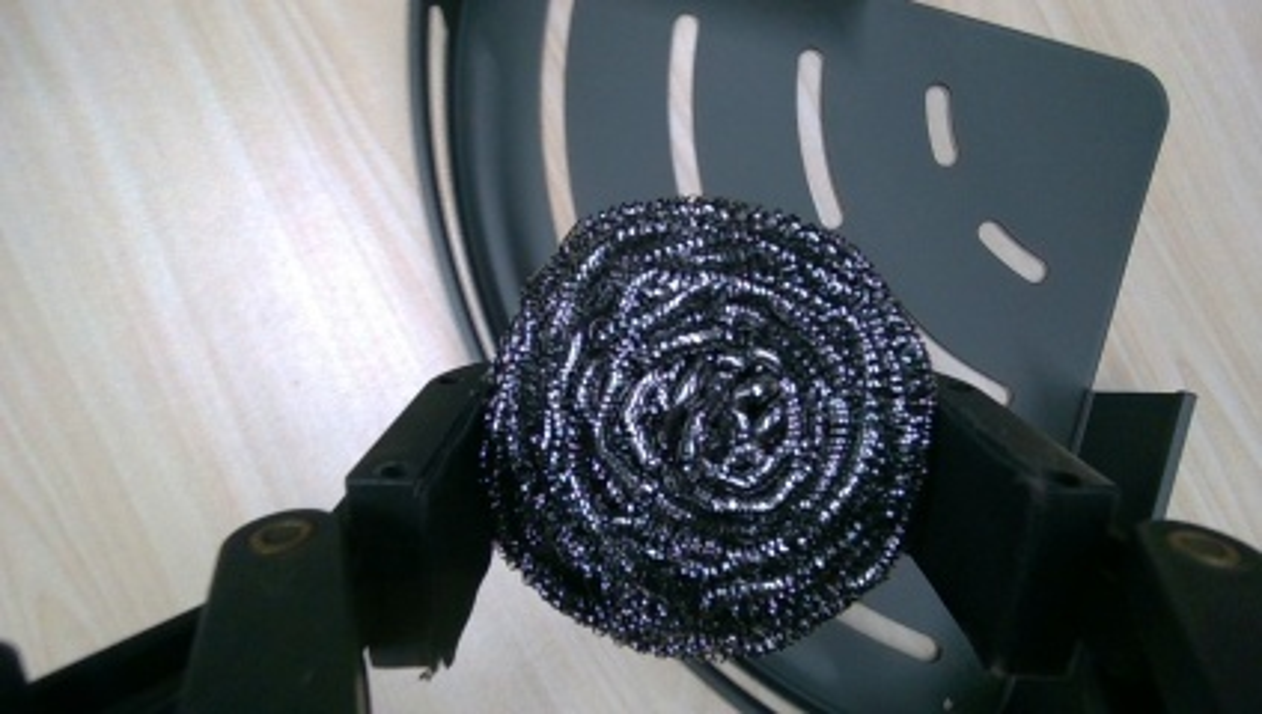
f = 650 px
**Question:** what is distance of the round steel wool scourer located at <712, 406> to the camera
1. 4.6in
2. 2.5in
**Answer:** 2.

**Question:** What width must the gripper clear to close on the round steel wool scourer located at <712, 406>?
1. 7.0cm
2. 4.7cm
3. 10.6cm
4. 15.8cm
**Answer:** 2.

